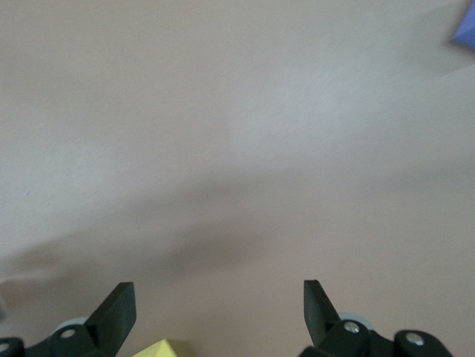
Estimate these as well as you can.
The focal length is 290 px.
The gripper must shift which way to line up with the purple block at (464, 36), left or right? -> right
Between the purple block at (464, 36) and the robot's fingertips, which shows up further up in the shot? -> The purple block at (464, 36)
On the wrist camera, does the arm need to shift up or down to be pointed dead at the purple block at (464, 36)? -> up
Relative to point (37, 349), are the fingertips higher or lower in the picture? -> Higher
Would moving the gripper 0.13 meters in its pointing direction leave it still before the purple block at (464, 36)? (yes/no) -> Yes
